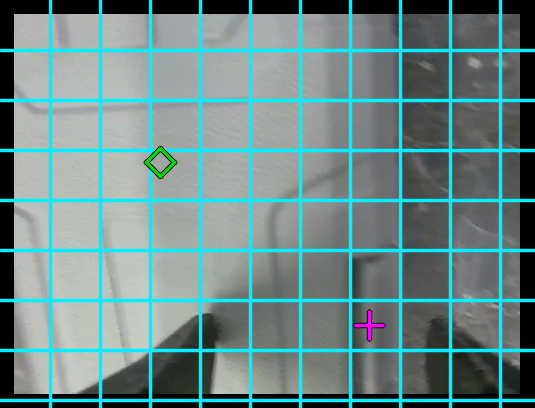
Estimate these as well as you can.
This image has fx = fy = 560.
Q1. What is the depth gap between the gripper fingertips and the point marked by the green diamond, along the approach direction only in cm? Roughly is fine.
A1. approximately 3 centimetres

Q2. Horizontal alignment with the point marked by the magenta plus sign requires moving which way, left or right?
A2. right

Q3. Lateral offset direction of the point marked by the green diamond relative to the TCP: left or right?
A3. left

